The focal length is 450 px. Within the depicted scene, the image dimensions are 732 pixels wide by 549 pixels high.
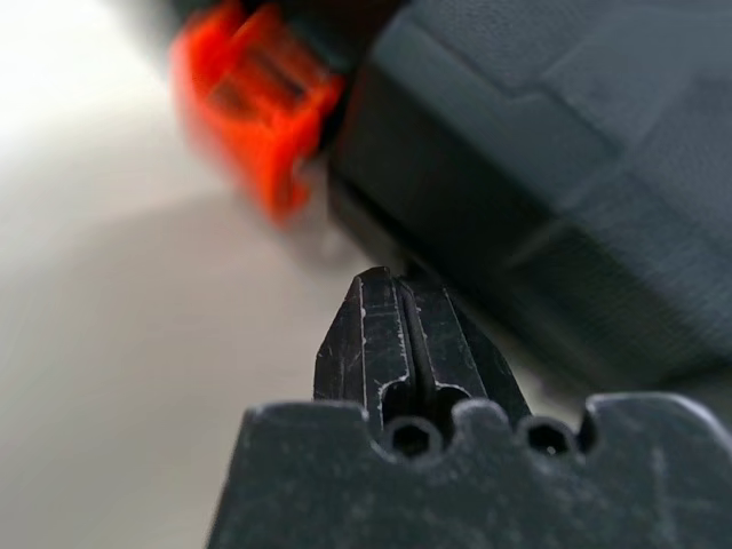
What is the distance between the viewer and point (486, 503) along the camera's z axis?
0.138 feet

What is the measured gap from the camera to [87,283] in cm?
11.2

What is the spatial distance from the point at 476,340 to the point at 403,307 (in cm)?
1.3

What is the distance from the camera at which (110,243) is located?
0.115 m

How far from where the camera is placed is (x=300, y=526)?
0.041m

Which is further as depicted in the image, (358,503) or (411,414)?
(411,414)

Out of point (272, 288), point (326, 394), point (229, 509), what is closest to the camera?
point (229, 509)

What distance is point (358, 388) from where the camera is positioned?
0.060m

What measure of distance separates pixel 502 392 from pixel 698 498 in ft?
0.075

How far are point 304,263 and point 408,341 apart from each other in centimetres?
5.0

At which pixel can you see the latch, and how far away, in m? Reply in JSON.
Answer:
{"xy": [257, 109], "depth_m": 0.079}

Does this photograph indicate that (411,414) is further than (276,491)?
Yes

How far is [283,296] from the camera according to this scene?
4.29 inches

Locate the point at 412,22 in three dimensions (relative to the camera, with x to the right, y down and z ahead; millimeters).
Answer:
(7, -33, 59)

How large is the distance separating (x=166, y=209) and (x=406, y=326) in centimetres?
7.8

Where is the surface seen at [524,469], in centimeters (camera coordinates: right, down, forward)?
(1.6, 2.0, 4.5)

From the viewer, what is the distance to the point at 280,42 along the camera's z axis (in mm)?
79

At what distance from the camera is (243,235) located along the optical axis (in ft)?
0.376
